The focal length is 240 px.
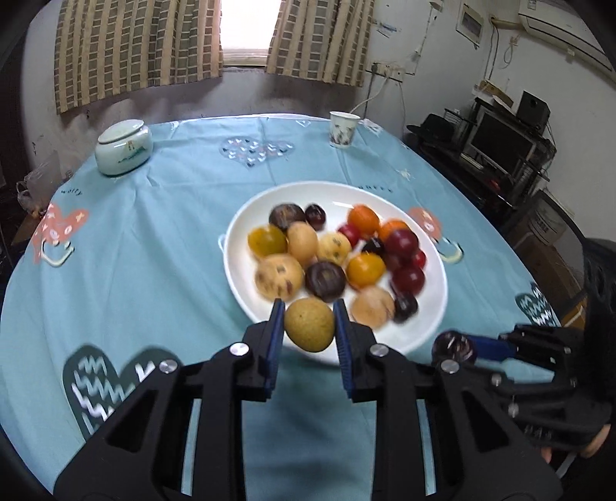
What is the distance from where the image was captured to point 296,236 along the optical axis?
0.234 m

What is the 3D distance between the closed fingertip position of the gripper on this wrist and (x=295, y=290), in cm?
8.0

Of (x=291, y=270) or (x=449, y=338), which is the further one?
(x=291, y=270)

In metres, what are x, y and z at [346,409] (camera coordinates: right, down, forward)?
(0.033, 0.139, 0.162)

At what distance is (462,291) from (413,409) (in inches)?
11.54

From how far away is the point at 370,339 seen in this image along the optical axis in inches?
3.46

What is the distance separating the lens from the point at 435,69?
977 millimetres

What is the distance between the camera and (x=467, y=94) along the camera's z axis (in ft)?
3.492

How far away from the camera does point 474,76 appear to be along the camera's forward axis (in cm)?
97.5

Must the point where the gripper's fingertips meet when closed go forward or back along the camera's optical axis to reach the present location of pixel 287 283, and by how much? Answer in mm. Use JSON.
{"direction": "forward", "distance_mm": 75}

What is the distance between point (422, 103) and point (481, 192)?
0.694 m

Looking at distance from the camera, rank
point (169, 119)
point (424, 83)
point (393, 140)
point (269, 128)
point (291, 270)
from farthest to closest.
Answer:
point (424, 83) → point (169, 119) → point (393, 140) → point (269, 128) → point (291, 270)

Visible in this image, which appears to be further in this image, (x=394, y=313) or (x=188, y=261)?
(x=188, y=261)

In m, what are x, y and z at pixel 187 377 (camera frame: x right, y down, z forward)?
(-0.045, 0.049, 0.070)

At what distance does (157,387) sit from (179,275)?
19.4 cm

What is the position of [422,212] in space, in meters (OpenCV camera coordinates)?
(0.207, -0.059, 0.389)

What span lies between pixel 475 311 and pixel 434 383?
0.871 ft

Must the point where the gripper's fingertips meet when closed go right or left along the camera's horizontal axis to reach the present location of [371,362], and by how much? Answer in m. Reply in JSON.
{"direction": "right", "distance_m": 0.023}

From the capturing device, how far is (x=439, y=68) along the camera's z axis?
38.21 inches

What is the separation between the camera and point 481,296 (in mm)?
271

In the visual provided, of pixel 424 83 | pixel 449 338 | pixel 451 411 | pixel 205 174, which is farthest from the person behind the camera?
pixel 424 83

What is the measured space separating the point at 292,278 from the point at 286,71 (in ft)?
3.247

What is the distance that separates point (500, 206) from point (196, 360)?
1194 millimetres

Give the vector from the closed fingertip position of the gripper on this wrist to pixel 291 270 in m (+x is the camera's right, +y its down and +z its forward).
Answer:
(-0.014, -0.011, 0.084)

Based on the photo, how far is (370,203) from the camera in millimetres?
337

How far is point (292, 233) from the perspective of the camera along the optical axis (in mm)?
235

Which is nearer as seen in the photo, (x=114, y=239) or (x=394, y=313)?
(x=394, y=313)
